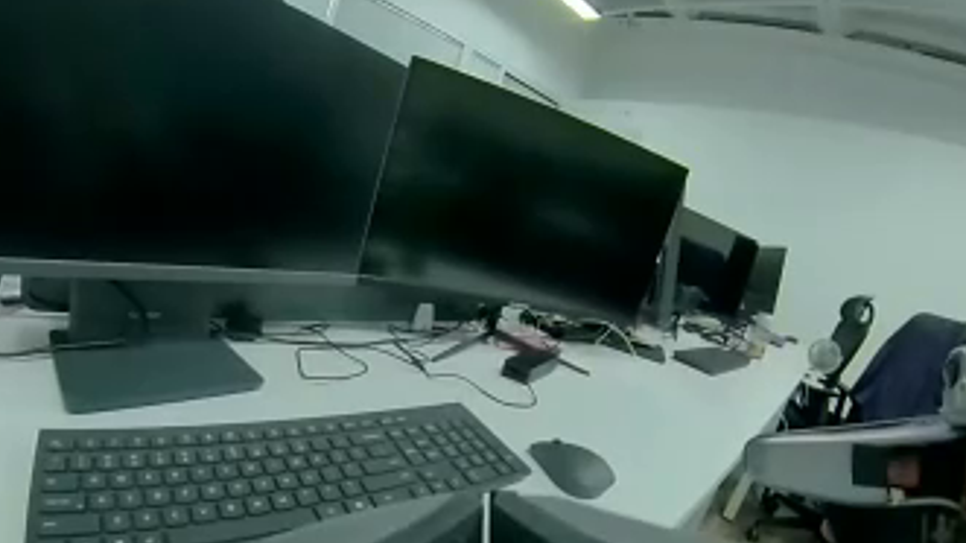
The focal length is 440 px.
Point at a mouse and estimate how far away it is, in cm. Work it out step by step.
Position in the image: (579, 474)
Endpoints: (529, 447), (608, 486)
Span in pixels = sqrt((608 - 529)^2 + (486 - 447)^2) = 88 px
True span: about 9.8 cm
Depth = focal length * true span / span in pixels = 440 * 9.8 / 88 = 49.0 cm
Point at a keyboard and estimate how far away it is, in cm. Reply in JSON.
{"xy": [121, 500], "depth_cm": 22.9}
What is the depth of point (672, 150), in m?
3.811
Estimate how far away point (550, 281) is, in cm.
83.6
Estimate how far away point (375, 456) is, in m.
0.378
